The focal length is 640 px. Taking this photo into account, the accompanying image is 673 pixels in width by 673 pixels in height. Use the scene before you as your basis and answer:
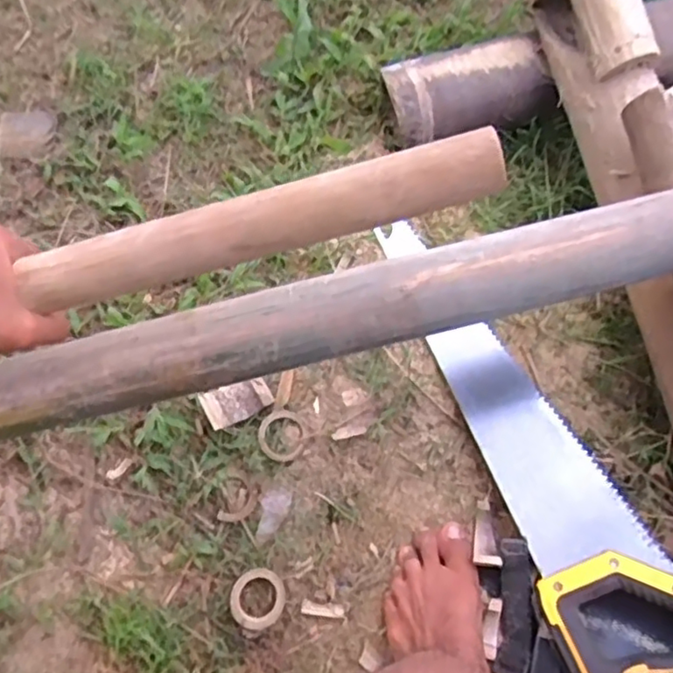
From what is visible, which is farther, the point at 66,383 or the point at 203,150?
the point at 203,150

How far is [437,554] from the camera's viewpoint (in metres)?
0.628

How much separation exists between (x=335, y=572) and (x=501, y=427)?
224mm

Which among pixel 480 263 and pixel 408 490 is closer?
pixel 480 263

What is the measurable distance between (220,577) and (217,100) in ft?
1.860

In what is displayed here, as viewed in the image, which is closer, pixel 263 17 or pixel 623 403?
pixel 623 403

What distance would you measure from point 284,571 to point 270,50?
2.101 ft

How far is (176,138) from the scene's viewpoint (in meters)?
0.803

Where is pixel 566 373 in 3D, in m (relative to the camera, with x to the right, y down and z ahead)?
(0.243, 0.038, 0.668)

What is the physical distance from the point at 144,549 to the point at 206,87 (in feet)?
1.825

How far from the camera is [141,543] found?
675 mm

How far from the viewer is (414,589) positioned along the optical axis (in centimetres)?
61.0

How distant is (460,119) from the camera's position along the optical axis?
736 millimetres

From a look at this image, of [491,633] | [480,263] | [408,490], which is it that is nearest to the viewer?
[480,263]

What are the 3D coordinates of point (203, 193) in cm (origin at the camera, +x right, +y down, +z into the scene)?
(-16.6, -17.9, 80.2)

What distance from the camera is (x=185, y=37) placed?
84.8 centimetres

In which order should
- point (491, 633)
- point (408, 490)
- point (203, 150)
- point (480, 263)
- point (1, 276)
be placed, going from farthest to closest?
1. point (203, 150)
2. point (408, 490)
3. point (491, 633)
4. point (480, 263)
5. point (1, 276)

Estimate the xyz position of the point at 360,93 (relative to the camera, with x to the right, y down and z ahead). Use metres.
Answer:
(0.030, -0.304, 0.792)

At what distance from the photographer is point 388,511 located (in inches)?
26.21

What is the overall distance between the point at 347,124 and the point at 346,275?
0.359 m

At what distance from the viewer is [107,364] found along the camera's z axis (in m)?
0.497

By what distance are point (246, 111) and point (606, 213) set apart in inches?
19.87

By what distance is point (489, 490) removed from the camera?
2.119 ft
